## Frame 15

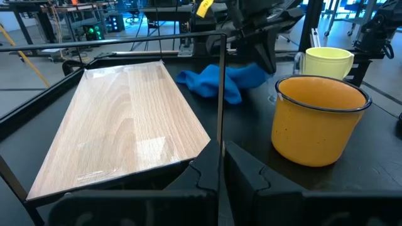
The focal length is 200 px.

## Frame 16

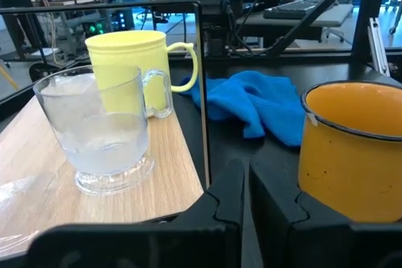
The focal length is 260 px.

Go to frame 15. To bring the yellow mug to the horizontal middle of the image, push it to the left.
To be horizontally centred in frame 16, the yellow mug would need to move right.
